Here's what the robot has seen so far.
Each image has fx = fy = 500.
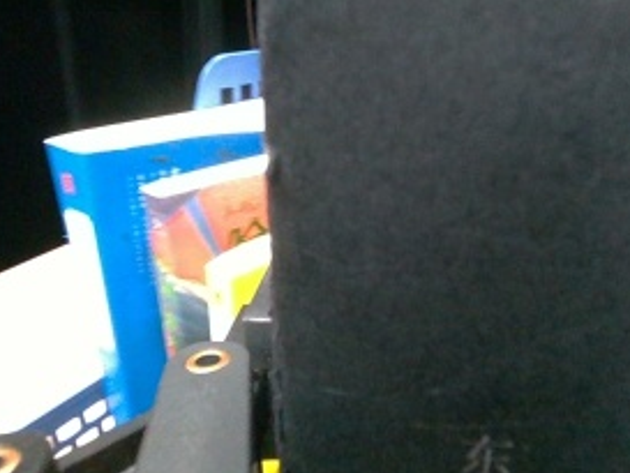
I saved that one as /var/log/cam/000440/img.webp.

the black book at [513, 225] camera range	4.8 centimetres
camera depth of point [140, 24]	143.6 centimetres
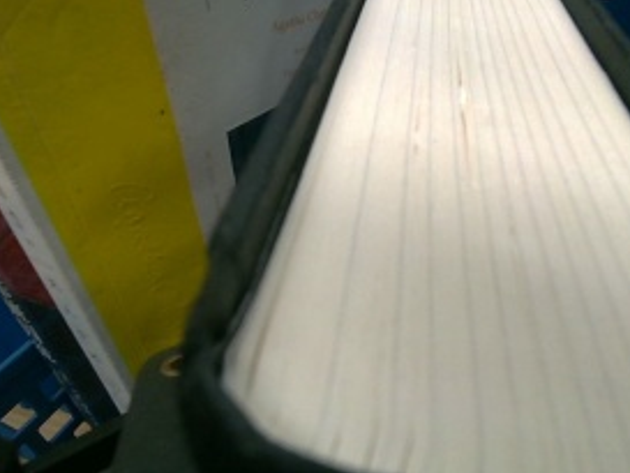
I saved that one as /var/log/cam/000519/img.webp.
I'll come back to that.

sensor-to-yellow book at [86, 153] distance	12.3 centimetres
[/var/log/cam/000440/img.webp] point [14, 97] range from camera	124.9 centimetres
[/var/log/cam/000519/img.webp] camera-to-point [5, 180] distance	11.6 centimetres
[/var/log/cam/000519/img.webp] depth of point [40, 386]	19.6 centimetres
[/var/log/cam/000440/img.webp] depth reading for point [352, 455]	6.0 centimetres
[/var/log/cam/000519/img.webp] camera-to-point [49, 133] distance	11.5 centimetres
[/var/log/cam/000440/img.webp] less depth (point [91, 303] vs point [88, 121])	point [91, 303]
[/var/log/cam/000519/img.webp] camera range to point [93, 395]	19.0 centimetres
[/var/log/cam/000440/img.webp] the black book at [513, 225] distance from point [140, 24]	158.3 centimetres
